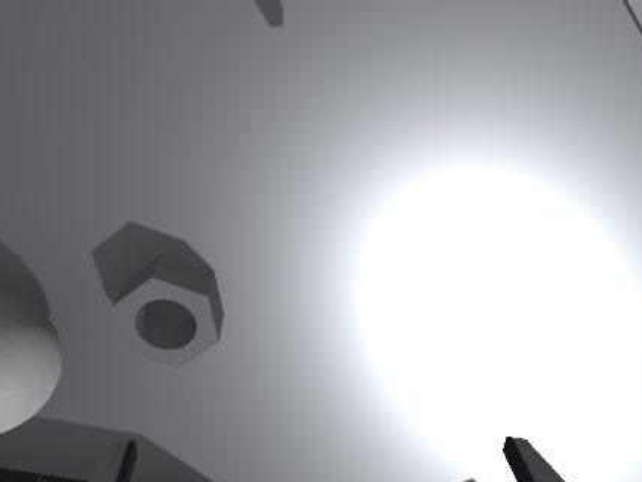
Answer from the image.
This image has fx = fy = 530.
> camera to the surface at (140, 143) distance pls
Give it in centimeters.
19.5 cm
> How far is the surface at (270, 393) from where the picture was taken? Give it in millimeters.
252 mm
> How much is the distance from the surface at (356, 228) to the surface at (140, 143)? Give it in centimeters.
8.9 cm
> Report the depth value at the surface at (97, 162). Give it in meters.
0.197 m
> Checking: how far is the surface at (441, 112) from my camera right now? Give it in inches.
7.7 in
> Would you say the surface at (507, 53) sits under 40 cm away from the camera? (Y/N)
Y
